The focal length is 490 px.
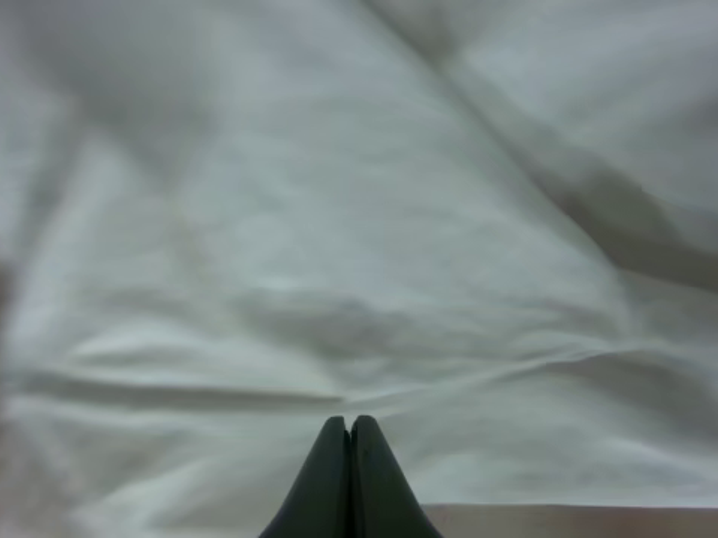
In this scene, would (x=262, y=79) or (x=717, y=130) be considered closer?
(x=262, y=79)

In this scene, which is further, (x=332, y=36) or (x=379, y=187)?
(x=379, y=187)

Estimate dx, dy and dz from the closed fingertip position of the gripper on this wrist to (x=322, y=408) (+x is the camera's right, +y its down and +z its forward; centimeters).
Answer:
(-1.3, 2.3, 10.2)

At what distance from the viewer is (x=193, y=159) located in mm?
145

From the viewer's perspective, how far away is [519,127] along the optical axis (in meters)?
0.151

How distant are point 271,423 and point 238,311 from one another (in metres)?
0.056

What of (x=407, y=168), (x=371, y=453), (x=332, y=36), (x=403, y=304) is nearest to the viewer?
(x=371, y=453)

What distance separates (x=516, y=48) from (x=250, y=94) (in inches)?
3.06

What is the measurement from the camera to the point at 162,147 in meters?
0.143

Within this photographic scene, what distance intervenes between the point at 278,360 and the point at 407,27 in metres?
0.122

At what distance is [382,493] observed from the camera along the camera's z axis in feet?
0.210

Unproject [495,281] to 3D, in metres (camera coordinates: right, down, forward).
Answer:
(0.050, 0.005, 0.177)

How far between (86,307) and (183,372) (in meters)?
0.042

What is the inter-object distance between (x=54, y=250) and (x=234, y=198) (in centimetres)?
6.1

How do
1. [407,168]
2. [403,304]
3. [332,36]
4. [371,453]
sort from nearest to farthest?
[371,453] → [332,36] → [407,168] → [403,304]

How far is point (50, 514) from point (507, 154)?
0.801 ft

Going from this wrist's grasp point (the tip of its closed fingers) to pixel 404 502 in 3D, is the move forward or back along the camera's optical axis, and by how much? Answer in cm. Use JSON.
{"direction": "back", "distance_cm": 3.3}

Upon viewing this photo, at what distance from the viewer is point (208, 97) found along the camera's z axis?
0.452 feet

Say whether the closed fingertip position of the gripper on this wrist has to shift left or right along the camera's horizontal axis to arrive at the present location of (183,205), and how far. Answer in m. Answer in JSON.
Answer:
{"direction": "left", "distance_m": 0.054}

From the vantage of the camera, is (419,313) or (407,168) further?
(419,313)

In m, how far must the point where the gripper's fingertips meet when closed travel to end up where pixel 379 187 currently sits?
0.085

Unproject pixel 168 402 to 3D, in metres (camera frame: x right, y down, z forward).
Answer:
(-0.075, 0.053, 0.189)

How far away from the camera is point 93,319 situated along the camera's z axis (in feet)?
0.552

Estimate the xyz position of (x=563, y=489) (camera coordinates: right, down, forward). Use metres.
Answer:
(0.089, 0.096, 0.210)

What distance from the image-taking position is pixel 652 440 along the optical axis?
211 mm

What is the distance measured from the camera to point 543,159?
0.157 metres

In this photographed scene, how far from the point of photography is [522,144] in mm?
154
